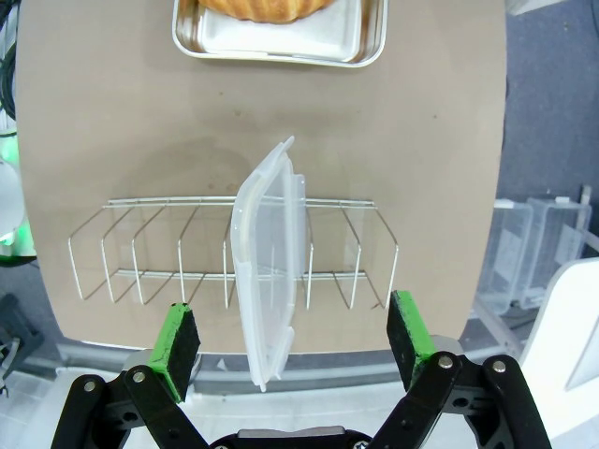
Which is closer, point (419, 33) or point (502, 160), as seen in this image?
point (419, 33)

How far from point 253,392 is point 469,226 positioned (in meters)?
1.555

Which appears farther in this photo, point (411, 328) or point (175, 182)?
point (175, 182)

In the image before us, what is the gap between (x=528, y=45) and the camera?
3.526 ft

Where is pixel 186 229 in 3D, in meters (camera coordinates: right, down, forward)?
(-0.132, -0.001, 0.370)

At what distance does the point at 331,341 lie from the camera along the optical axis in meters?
0.426

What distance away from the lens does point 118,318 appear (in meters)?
0.406

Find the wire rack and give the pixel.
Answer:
(149, 253)

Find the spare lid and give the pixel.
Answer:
(270, 258)

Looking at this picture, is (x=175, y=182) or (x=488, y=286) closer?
(x=175, y=182)

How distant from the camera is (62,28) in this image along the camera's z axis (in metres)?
0.287

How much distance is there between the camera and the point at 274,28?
0.999ft

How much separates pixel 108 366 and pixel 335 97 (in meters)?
1.879

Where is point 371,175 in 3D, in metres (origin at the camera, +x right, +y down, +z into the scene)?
(0.073, -0.060, 0.359)

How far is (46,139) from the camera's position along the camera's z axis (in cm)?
32.4

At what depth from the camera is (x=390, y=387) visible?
1.641m

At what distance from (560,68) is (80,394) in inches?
70.90

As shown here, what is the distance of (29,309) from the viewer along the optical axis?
1455mm

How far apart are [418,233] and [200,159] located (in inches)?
10.22
